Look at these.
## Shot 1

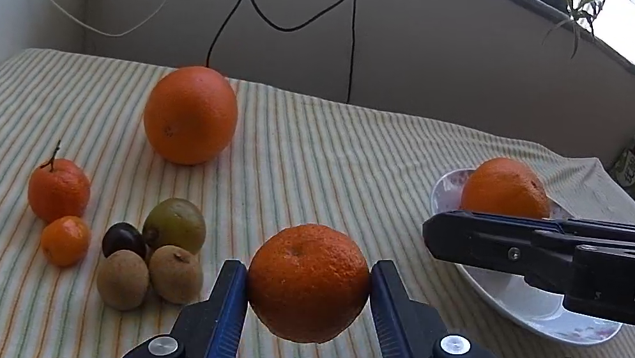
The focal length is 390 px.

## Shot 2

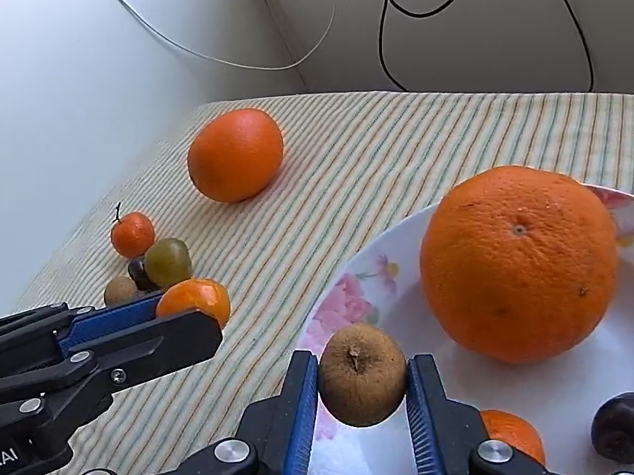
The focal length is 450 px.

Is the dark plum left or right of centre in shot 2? right
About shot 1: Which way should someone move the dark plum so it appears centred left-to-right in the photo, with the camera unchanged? right
